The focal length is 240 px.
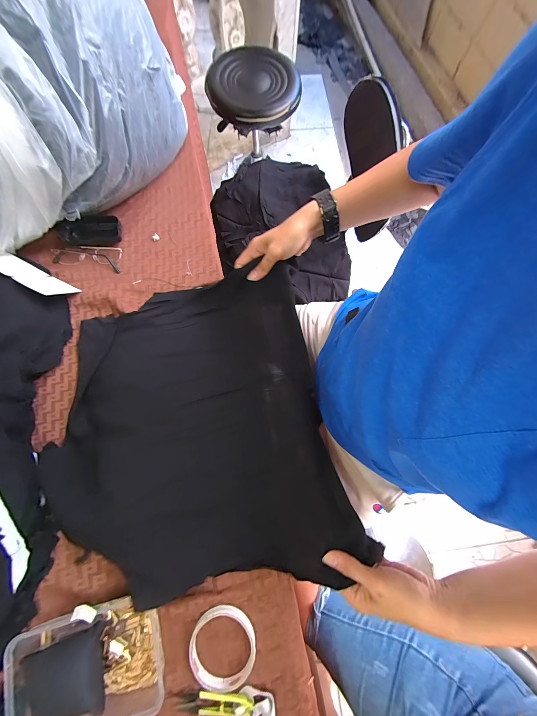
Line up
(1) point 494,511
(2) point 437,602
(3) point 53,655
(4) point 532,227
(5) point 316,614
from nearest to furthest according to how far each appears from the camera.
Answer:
(4) point 532,227 → (1) point 494,511 → (2) point 437,602 → (3) point 53,655 → (5) point 316,614

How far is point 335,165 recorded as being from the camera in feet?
4.732

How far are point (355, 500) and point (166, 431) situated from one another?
1.181 ft

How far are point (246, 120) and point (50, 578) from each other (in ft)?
3.915

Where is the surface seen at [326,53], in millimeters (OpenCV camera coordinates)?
(364, -1903, 1517)

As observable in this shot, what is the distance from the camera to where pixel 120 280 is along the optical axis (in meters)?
0.454

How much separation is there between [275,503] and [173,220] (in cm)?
55.1

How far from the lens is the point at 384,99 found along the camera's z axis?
0.496 meters

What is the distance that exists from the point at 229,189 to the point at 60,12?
0.369 m

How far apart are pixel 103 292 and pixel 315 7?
2.424 meters

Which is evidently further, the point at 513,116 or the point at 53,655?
the point at 53,655

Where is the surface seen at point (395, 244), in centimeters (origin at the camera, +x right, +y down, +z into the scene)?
(63.9, -56.9, 121.9)

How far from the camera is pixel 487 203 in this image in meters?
0.180

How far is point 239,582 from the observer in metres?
0.340

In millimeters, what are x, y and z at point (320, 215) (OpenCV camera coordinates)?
(78, -213, 362)

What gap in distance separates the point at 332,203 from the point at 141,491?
1.594 feet

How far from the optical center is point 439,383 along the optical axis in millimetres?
227

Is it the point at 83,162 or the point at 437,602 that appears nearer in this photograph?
the point at 437,602

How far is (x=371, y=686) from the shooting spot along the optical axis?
424mm

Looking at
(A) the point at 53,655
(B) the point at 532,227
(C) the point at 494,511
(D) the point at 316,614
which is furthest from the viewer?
(D) the point at 316,614

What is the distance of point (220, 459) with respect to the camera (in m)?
0.374

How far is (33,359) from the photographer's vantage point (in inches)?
15.35

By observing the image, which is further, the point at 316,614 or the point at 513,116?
the point at 316,614
